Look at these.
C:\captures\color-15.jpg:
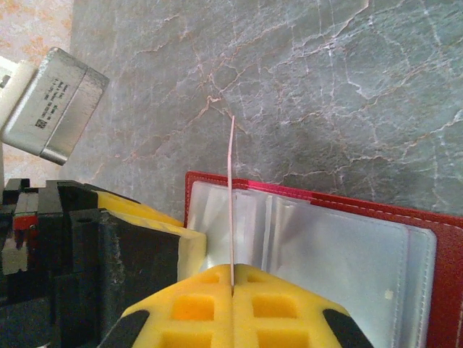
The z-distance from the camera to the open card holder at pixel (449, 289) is 3.4 in.
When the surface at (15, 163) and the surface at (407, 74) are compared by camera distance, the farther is the surface at (15, 163).
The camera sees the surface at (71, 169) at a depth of 18.0 in.
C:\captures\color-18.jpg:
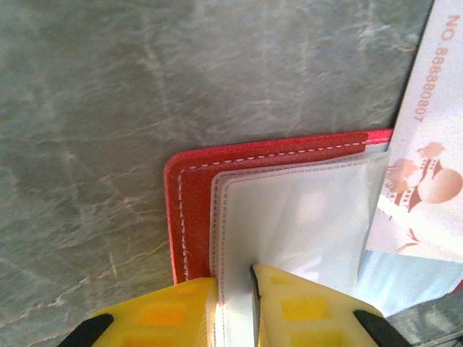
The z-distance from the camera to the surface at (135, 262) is 3.2 in.
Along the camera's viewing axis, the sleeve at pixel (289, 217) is 3.3 in out.
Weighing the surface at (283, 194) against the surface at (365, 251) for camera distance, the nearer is the surface at (283, 194).
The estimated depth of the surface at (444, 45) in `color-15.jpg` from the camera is 3.7 in.
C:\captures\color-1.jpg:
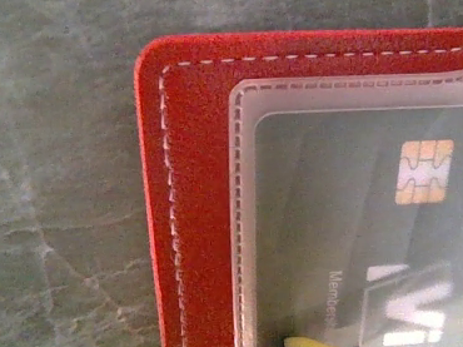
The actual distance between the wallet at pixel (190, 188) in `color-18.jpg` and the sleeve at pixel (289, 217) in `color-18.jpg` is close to 1.3 in.
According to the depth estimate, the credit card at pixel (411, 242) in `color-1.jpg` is 3.2 in from the camera.
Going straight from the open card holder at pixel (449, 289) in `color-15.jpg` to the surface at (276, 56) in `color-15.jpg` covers 4.8 in.
